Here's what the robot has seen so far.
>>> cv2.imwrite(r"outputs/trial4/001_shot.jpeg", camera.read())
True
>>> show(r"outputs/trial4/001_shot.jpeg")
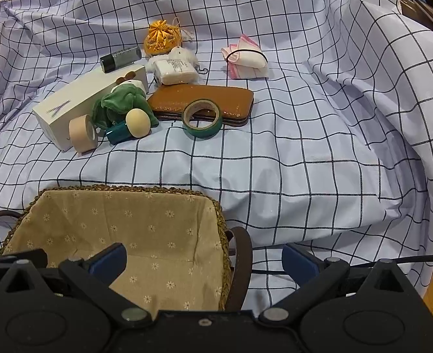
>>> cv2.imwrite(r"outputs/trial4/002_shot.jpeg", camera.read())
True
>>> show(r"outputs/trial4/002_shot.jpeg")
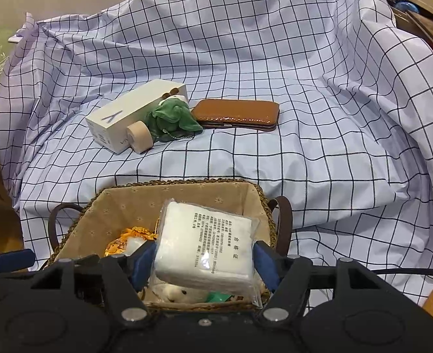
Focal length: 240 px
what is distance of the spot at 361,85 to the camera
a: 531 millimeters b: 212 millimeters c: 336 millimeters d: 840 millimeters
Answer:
c: 336 millimeters
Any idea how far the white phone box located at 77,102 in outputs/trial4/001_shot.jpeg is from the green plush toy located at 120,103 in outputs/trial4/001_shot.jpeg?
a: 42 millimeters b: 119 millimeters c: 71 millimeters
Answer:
c: 71 millimeters
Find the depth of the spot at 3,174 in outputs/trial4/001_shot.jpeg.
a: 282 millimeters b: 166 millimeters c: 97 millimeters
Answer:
a: 282 millimeters
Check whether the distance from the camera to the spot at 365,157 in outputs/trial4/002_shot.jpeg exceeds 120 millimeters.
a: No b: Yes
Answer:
b: Yes
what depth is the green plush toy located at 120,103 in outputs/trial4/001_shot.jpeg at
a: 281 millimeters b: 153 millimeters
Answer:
a: 281 millimeters
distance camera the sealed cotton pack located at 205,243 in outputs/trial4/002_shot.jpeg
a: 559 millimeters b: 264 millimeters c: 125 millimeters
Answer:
c: 125 millimeters
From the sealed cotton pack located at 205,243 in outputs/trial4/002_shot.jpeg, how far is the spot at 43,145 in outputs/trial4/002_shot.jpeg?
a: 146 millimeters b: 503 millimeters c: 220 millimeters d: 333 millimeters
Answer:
b: 503 millimeters
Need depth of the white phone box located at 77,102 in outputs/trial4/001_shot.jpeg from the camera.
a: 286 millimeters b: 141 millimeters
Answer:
a: 286 millimeters
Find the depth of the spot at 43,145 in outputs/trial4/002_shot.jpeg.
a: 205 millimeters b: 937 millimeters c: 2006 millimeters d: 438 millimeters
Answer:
d: 438 millimeters
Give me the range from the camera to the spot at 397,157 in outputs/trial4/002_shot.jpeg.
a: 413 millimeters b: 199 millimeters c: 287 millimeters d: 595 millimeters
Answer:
c: 287 millimeters
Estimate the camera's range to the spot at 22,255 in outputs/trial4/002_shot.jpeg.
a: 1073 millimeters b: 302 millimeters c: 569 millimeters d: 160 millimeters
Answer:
d: 160 millimeters
